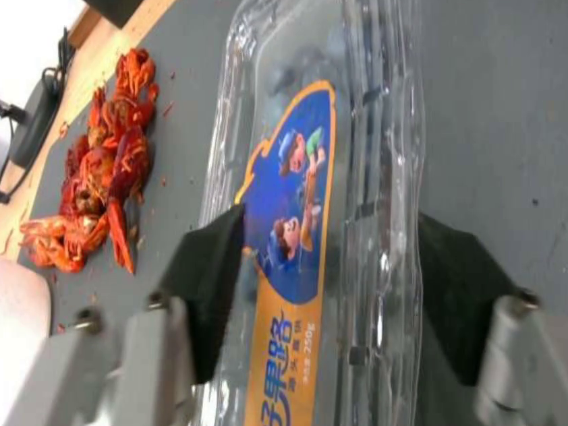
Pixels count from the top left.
Quick one: the spot at (473,218) or the spot at (57,105), which is farther out from the camera?
1. the spot at (57,105) 2. the spot at (473,218)

1

How far from the camera would you say the spot at (32,185) is?
1. 1.143 meters 2. 0.573 meters

2

Which one is deeper in the image, the spot at (415,128) or the spot at (556,236)?
1. the spot at (556,236) 2. the spot at (415,128)

2

Find the depth of the spot at (318,139).
1. 0.226 meters 2. 0.055 meters 3. 0.088 meters 4. 0.141 meters

4

Estimate how far from the lens the spot at (479,346) is.
1. 0.018 meters 2. 0.038 meters 3. 0.008 meters 4. 0.084 meters

4

